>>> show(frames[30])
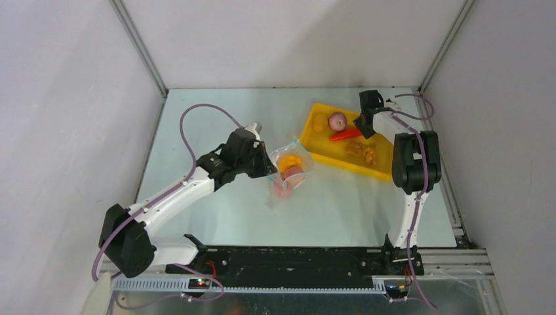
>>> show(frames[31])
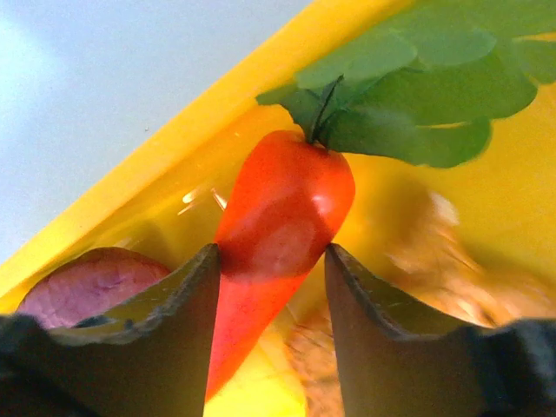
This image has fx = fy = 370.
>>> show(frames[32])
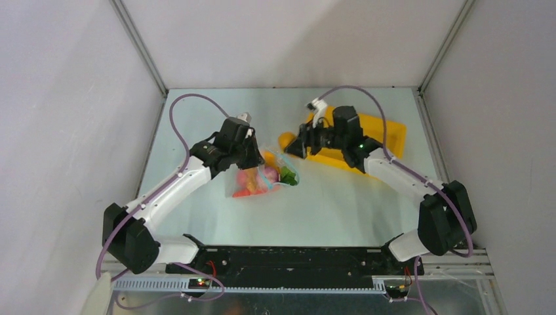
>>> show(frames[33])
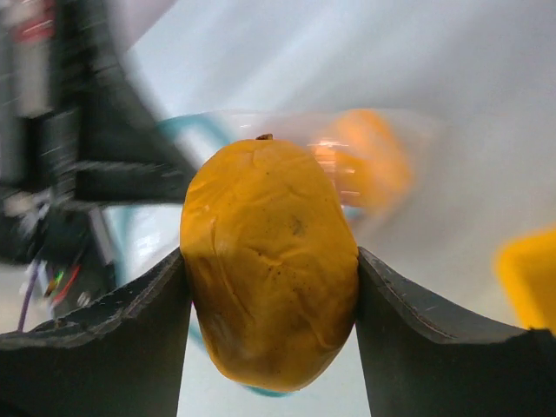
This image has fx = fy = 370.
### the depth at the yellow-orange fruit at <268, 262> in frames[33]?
~4.3 in

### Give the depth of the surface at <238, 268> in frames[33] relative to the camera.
~4.3 in

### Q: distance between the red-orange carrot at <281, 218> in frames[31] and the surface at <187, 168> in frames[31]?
~2.2 in

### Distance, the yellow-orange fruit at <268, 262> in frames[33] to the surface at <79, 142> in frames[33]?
~5.1 in

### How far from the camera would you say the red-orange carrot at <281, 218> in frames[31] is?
~5.0 in

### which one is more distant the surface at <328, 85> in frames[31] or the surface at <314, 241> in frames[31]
the surface at <314, 241> in frames[31]

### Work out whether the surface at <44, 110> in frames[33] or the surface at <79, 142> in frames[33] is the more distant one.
the surface at <79, 142> in frames[33]

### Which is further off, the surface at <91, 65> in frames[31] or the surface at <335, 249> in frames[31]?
the surface at <91, 65> in frames[31]

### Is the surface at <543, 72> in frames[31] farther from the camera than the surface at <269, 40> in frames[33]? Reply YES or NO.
NO

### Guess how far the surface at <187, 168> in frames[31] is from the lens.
~6.3 in

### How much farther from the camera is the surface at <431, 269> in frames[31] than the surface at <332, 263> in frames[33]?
1.7 in

